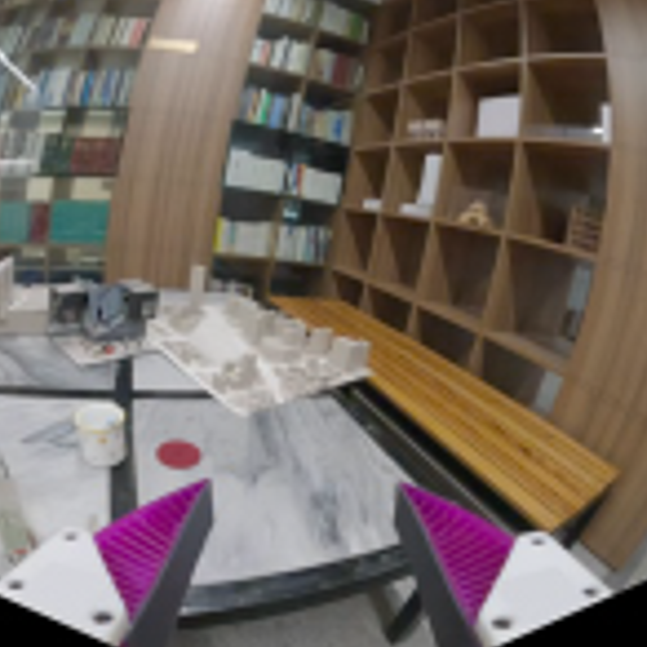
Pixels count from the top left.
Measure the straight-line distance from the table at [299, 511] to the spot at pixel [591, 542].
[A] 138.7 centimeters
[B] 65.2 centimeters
[A]
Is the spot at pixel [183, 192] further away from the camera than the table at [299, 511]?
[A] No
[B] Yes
[B]
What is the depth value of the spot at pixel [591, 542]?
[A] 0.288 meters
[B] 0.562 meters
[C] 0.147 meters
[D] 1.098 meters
[D]
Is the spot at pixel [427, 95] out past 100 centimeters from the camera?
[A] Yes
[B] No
[A]
